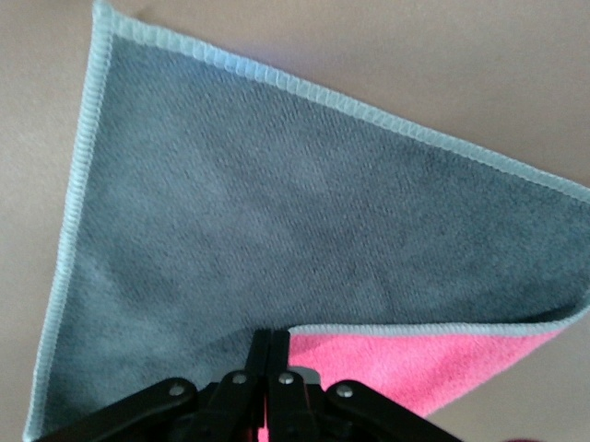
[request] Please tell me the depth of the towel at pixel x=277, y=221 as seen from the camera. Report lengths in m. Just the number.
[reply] 0.150
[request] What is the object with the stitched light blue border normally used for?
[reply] It is normally used for wiping, cleaning or drying surfaces.
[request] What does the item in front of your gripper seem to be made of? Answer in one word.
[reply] Fabric
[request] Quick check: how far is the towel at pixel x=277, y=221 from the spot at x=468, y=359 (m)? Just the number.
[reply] 0.118
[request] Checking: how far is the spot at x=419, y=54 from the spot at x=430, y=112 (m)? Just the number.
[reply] 0.023
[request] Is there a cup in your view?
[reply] No, there is no cup in view.
